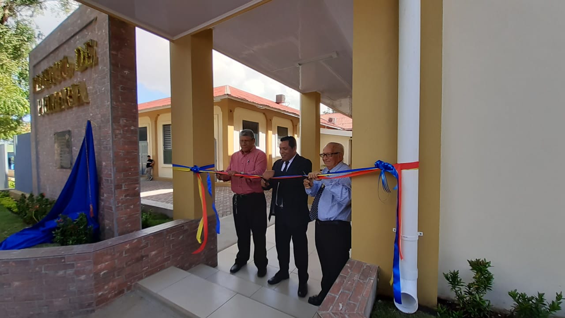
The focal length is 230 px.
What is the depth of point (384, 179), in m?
1.684
